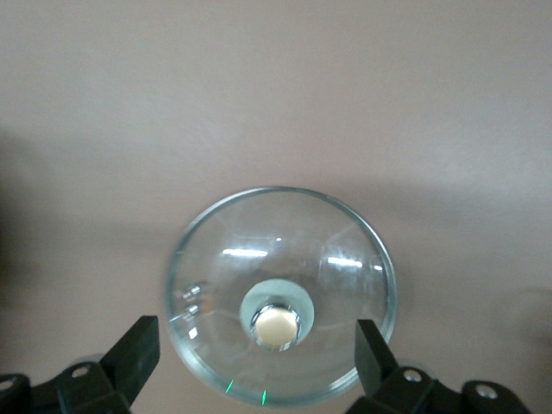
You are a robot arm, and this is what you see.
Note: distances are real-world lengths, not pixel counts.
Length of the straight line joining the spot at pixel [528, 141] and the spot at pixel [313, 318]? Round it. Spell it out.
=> twenty-seven centimetres
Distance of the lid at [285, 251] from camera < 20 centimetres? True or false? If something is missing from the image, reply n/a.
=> false
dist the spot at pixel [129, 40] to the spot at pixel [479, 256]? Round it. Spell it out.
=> forty-one centimetres
